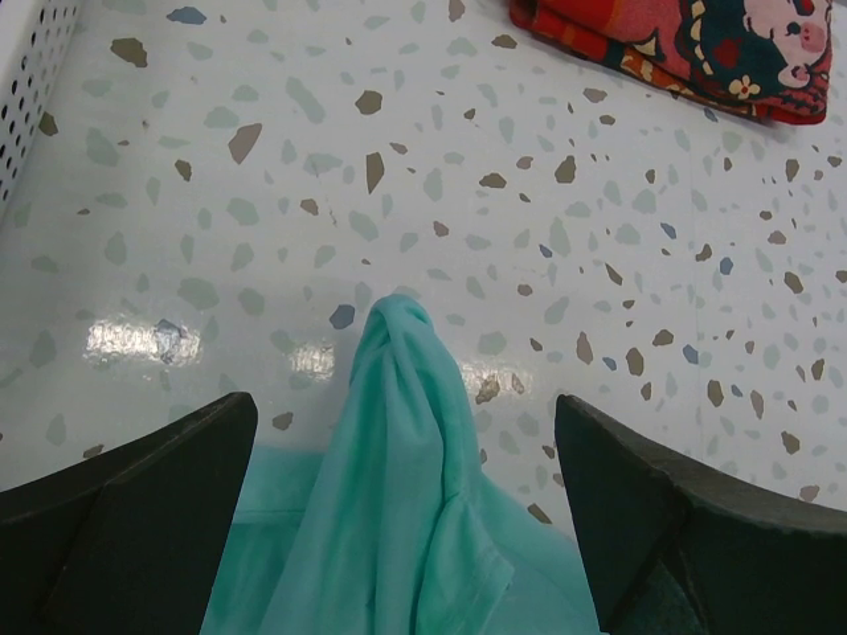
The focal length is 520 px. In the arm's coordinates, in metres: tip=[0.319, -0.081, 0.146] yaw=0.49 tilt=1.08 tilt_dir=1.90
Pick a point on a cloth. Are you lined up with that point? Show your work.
Cloth: pixel (384, 535)
Where the gripper would land if lowered vertically: (353, 416)
Error right in the picture ≈ 0.015 m
Error up in the picture ≈ -0.049 m
Picture right, in the arm's axes = (cos(yaw), sin(yaw)) = (cos(0.49), sin(0.49)) = (0.882, 0.471)
Picture up, in the arm's axes = (-sin(yaw), cos(yaw)) = (-0.471, 0.882)
Move = error right × picture right + error up × picture up = 0.015 × (0.882, 0.471) + (-0.049) × (-0.471, 0.882) = (0.036, -0.036) m
New position = tip + move = (0.319, -0.081) + (0.036, -0.036) = (0.355, -0.117) m
Distance to move = √(0.036² + (-0.036)²) = 0.051 m
Lined up (within 0.02 m)? 0.051 ≥ 0.02, so no
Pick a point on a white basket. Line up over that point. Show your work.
White basket: pixel (50, 32)
Where the gripper would land if lowered vertically: (353, 416)
Error right in the picture ≈ -0.138 m
Error up in the picture ≈ 0.164 m
Picture right, in the arm's axes = (cos(yaw), sin(yaw)) = (cos(0.49), sin(0.49)) = (0.882, 0.471)
Picture up, in the arm's axes = (-sin(yaw), cos(yaw)) = (-0.471, 0.882)
Move = error right × picture right + error up × picture up = -0.138 × (0.882, 0.471) + 0.164 × (-0.471, 0.882) = (-0.199, 0.080) m
New position = tip + move = (0.319, -0.081) + (-0.199, 0.080) = (0.120, -0.001) m
Distance to move = √((-0.199)² + 0.080²) = 0.214 m
Lined up already (within 0.02 m)? 0.214 ≥ 0.02, so no
